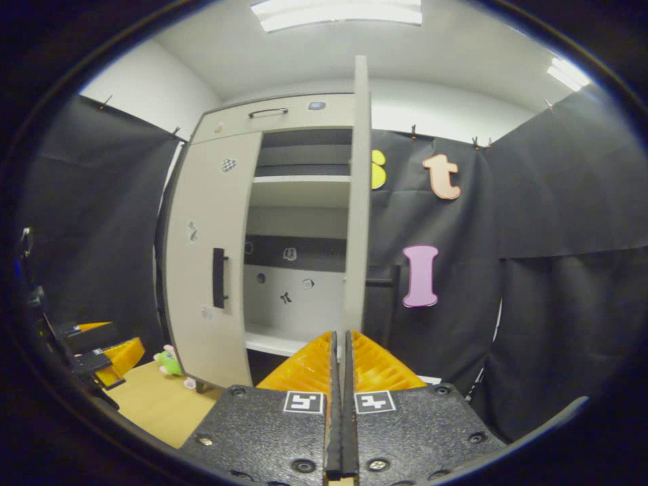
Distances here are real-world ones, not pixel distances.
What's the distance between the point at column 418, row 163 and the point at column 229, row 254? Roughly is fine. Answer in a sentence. distance from the point at column 418, row 163 to the point at column 229, row 254 is roughly 974 millimeters
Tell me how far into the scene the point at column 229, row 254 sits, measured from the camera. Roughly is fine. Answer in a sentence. The distance from the camera to the point at column 229, row 254 comes out to 451 millimeters.
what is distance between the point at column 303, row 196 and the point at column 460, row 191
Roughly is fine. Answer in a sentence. Measured in 3D, the distance from the point at column 303, row 196 to the point at column 460, row 191 is 803 millimeters.
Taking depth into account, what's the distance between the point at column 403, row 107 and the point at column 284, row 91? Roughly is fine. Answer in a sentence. The distance from the point at column 403, row 107 to the point at column 284, row 91 is 972 millimeters.
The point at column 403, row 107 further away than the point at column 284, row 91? nope
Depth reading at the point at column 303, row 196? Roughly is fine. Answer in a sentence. From the lens, the point at column 303, row 196 is about 565 millimeters away.
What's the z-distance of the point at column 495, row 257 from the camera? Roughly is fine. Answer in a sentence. The camera is separated from the point at column 495, row 257 by 812 millimeters.
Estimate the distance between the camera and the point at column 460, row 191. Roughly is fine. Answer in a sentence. Looking through the camera, the point at column 460, row 191 is about 887 millimeters away.
